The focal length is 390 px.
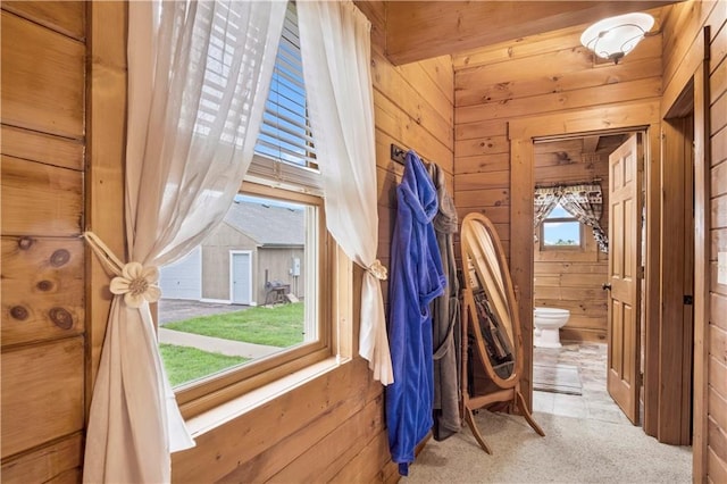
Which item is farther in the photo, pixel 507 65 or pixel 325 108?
pixel 507 65

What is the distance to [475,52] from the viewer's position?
9.84ft

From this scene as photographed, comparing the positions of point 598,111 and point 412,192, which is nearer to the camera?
point 412,192

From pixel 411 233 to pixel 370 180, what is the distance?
0.42 m

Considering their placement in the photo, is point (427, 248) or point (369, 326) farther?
point (427, 248)

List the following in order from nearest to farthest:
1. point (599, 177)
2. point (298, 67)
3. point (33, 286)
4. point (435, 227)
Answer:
point (33, 286), point (298, 67), point (435, 227), point (599, 177)

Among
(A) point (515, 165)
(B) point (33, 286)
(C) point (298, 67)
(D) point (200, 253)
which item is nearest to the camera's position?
(B) point (33, 286)

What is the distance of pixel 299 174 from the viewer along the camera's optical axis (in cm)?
140

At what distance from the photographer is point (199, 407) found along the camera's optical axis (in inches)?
41.6

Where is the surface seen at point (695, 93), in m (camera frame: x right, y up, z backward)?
(1.52, 0.68, -1.78)

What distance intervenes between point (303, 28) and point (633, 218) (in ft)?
8.70

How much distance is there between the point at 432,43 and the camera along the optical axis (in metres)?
1.87

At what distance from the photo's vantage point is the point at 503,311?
277 centimetres

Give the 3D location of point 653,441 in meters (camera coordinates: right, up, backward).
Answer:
(1.83, -1.26, -2.45)

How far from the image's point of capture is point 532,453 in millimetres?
2311

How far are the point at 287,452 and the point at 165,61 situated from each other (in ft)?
3.84

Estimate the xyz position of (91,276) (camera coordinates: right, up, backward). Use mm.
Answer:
(-516, -66, -735)

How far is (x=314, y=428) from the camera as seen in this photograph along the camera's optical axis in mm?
1392

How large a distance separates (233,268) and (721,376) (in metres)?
1.91

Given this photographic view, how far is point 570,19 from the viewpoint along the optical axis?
1.65 metres

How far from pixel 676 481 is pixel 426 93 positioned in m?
2.58

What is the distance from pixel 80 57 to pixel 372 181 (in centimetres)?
103

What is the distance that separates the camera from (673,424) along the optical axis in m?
2.42
